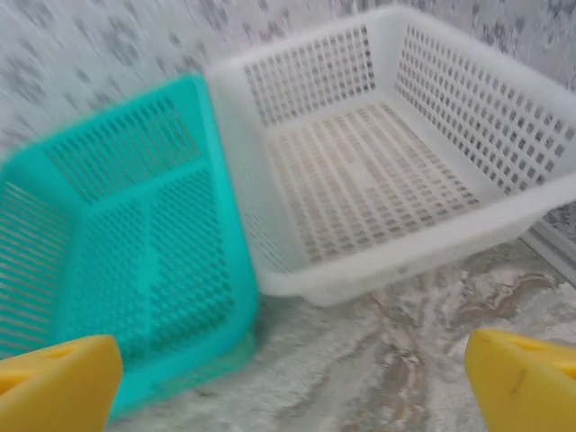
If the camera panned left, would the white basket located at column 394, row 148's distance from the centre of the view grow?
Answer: yes
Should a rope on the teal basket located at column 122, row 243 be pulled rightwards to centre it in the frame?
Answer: yes
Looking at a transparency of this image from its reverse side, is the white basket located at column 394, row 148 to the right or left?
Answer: left
